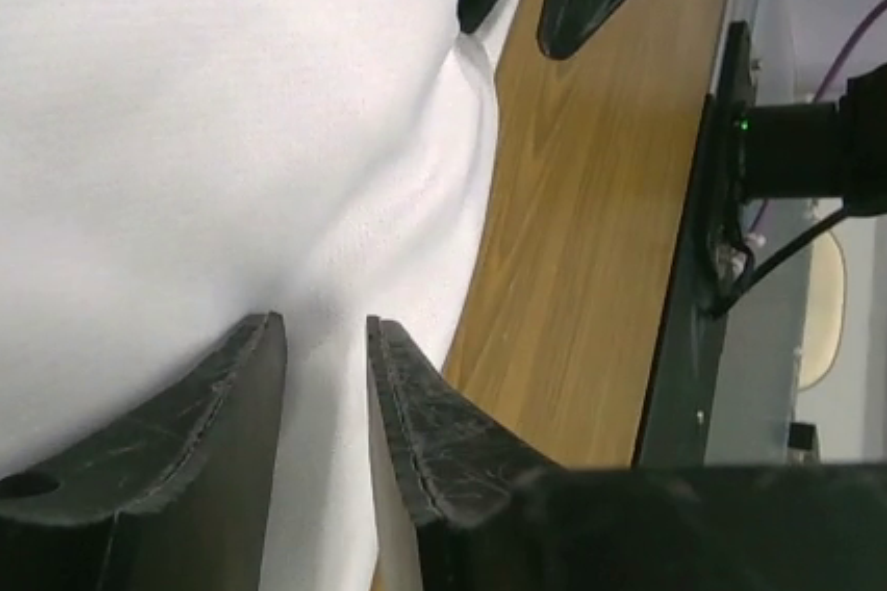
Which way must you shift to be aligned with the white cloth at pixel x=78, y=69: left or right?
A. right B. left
B
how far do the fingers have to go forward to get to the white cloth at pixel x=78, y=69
8 mm.
